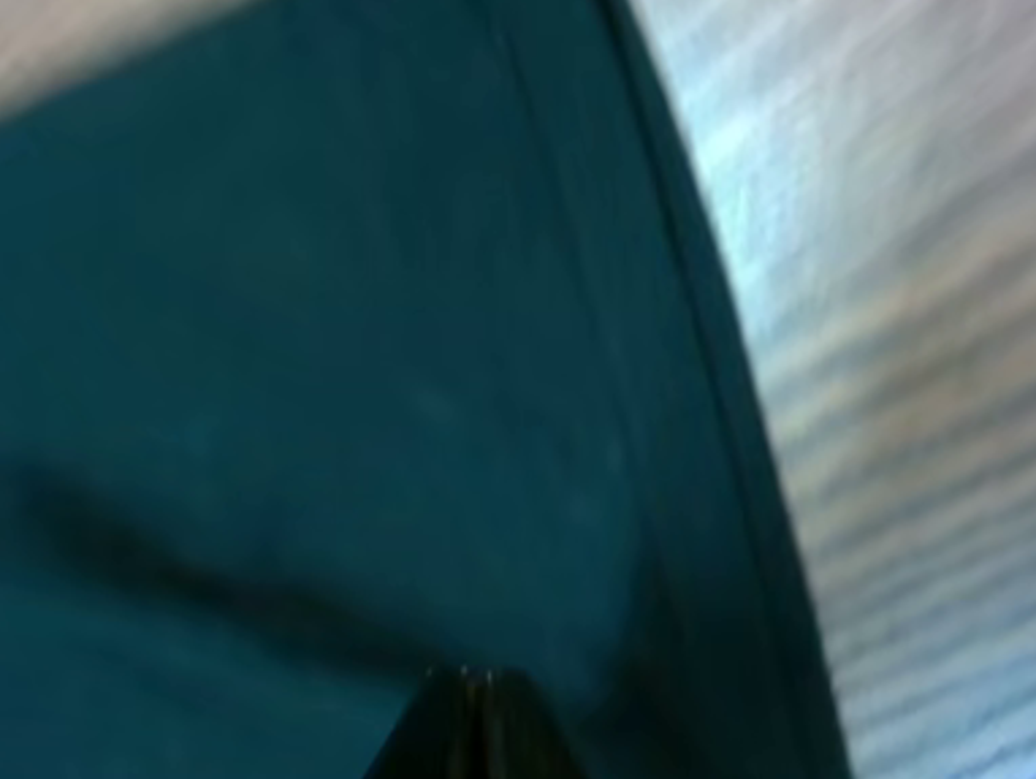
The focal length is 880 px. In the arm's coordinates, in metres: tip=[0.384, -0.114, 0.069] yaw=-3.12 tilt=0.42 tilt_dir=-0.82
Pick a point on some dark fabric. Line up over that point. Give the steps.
Dark fabric: at (202, 416)
Going straight down, the gripper lands at: (593, 528)
Gap right in the image ≈ -0.088 m
Gap up in the image ≈ 0.017 m
Image right, in the arm's axes = (cos(yaw), sin(yaw)) = (cos(-3.12), sin(-3.12)) = (-1.000, -0.022)
Image up, in the arm's axes = (-sin(yaw), cos(yaw)) = (0.022, -1.000)
Move = gap right × image right + gap up × image up = -0.088 × (-1.000, -0.022) + 0.017 × (0.022, -1.000) = (0.088, -0.015) m
New position = tip + move = (0.384, -0.114) + (0.088, -0.015) = (0.472, -0.129) m
Length of the move = √(0.088² + (-0.015)²) = 0.089 m
Lined up already (within 0.02 m)? 0.089 ≥ 0.02, so no
